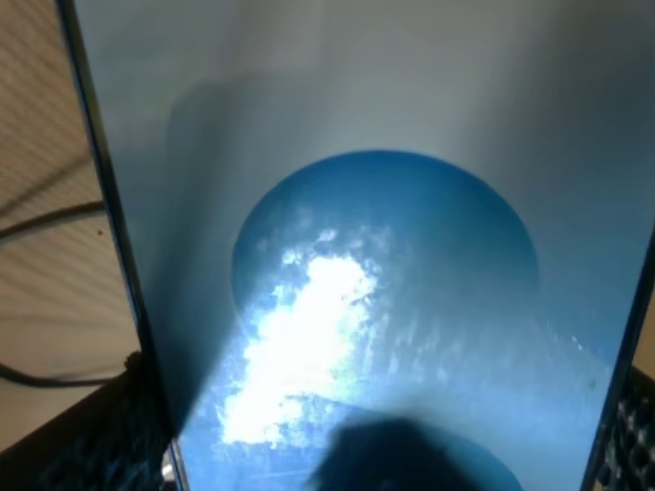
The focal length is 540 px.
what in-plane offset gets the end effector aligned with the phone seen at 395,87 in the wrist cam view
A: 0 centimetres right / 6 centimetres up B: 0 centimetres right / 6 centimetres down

A

